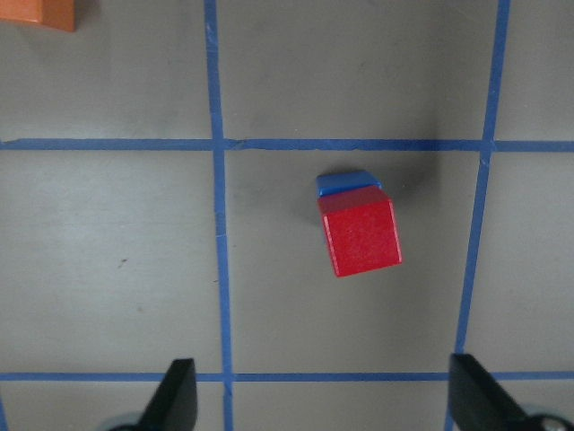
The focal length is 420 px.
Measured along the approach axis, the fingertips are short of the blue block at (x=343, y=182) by 18.9 centimetres.
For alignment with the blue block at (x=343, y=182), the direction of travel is right.
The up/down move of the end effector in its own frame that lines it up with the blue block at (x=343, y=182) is 6.7 centimetres up.
